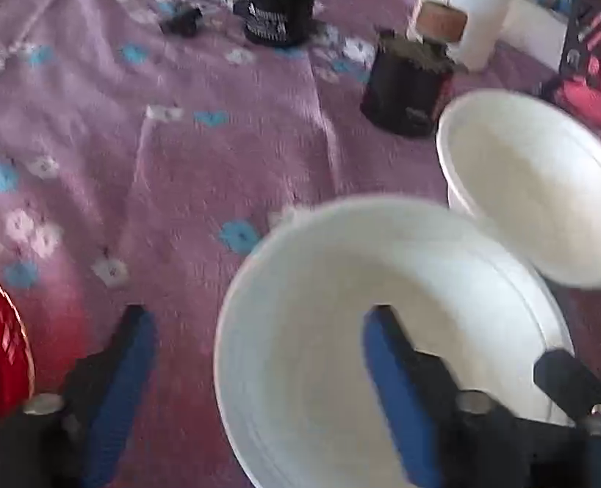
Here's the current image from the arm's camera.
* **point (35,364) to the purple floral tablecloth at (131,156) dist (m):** 0.137
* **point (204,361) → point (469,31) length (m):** 0.337
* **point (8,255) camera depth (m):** 0.204
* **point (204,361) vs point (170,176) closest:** point (204,361)
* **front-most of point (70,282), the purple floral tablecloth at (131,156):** point (70,282)
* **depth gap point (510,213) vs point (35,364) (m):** 0.103
